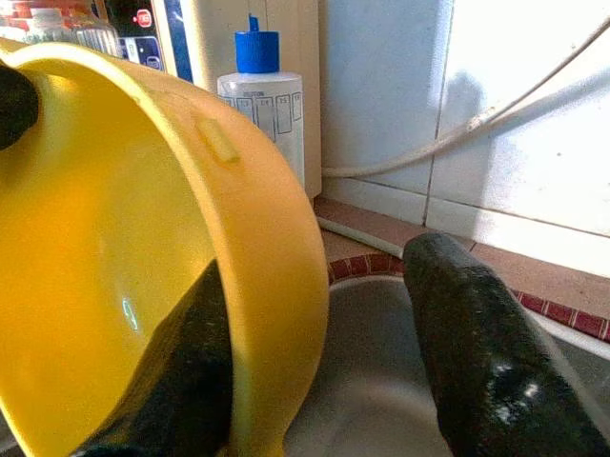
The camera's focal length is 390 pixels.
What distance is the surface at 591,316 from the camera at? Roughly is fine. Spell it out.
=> twenty-nine centimetres
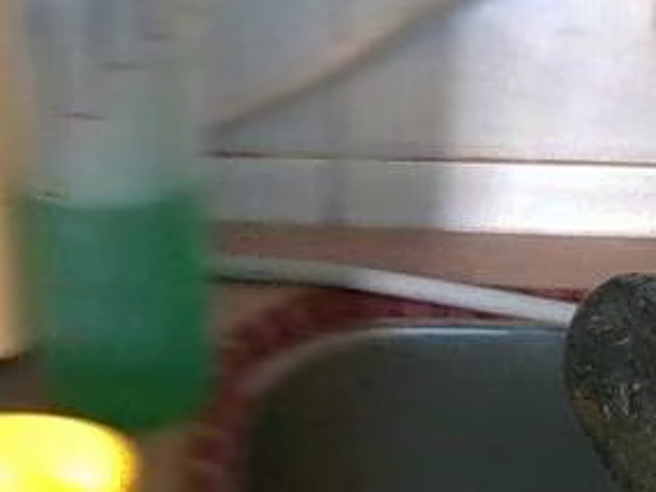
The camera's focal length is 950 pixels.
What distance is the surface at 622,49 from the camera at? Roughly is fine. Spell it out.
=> forty-five centimetres
